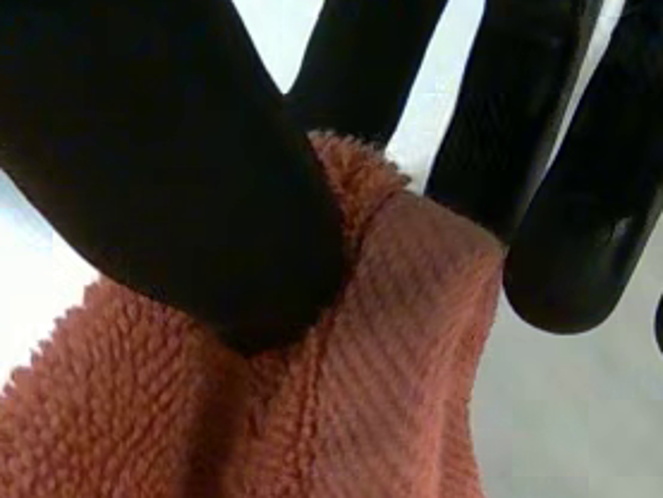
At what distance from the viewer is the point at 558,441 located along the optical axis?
2.188 ft

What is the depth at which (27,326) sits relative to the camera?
426 millimetres

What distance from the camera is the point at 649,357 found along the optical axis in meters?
0.658

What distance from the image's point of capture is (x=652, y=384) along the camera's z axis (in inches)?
25.42

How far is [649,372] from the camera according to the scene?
652 mm

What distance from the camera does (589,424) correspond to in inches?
25.90

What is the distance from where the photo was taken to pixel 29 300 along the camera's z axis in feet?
1.441

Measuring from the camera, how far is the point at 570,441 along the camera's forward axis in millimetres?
660

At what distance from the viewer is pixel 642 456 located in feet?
2.037
